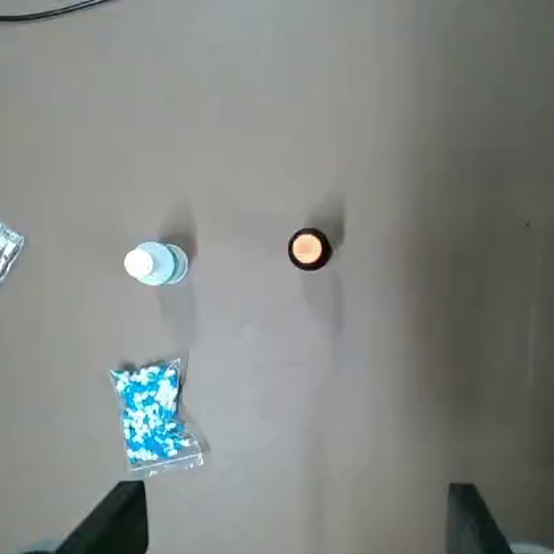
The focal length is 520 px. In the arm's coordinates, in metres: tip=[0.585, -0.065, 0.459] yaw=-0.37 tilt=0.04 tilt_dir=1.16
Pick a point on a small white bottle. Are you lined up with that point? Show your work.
Small white bottle: pixel (154, 263)
Spot straight below the gripper: (326, 335)
Gap right in the image ≈ -0.175 m
Gap up in the image ≈ 0.083 m
Image right, in the arm's axes = (cos(yaw), sin(yaw)) = (cos(-0.37), sin(-0.37)) = (0.932, -0.362)
Image up, in the arm's axes = (-sin(yaw), cos(yaw)) = (0.362, 0.932)
Move = gap right · image right + gap up · image up = -0.175 · (0.932, -0.362) + 0.083 · (0.362, 0.932) = (-0.133, 0.141) m
Goal = tip + move = (0.585, -0.065) + (-0.133, 0.141) = (0.452, 0.076) m
Length of the move = √((-0.133)² + 0.141²) = 0.194 m
Lined up (within 0.02 m)? 0.194 ≥ 0.02, so no
